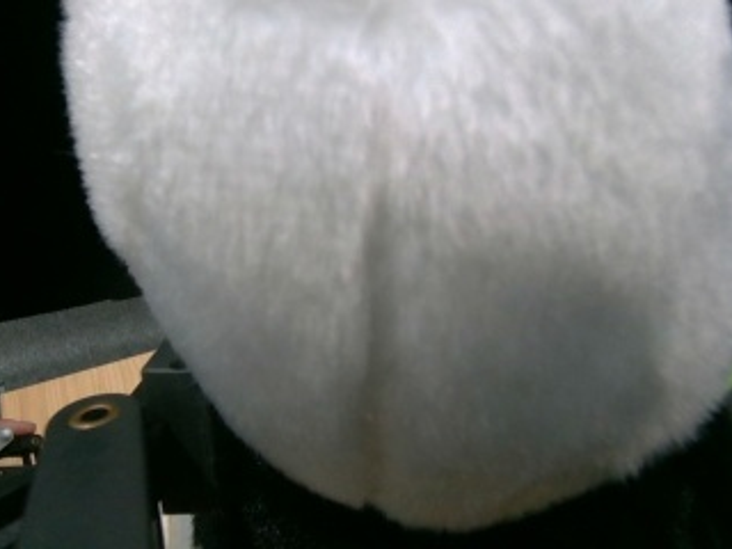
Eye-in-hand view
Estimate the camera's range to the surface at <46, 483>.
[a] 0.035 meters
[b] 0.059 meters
b
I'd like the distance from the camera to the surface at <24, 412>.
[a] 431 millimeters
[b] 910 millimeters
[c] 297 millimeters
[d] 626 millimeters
a
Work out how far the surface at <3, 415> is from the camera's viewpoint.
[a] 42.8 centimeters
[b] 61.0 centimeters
a
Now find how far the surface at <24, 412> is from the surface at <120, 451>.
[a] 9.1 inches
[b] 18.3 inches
b
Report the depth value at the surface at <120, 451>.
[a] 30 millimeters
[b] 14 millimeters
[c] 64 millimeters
c
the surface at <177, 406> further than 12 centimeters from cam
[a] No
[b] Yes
a
